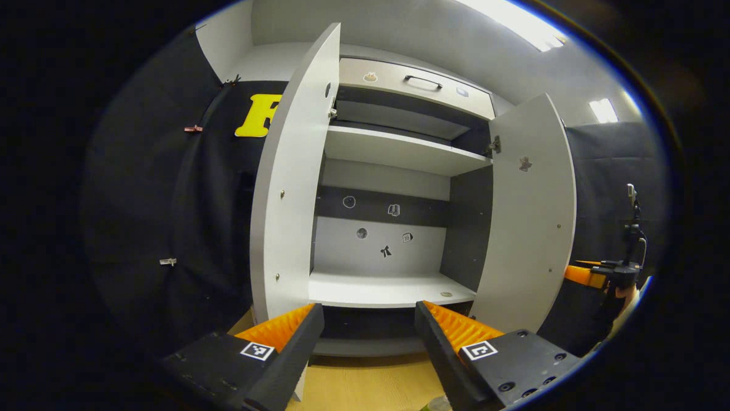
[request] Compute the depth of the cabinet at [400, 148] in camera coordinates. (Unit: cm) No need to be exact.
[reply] 53 centimeters
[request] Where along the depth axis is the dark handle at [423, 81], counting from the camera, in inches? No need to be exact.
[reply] 18 inches
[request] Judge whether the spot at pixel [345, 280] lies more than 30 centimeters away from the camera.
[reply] yes
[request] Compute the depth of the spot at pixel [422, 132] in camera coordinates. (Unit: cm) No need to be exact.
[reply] 72 centimeters
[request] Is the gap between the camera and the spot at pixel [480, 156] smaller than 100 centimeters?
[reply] yes
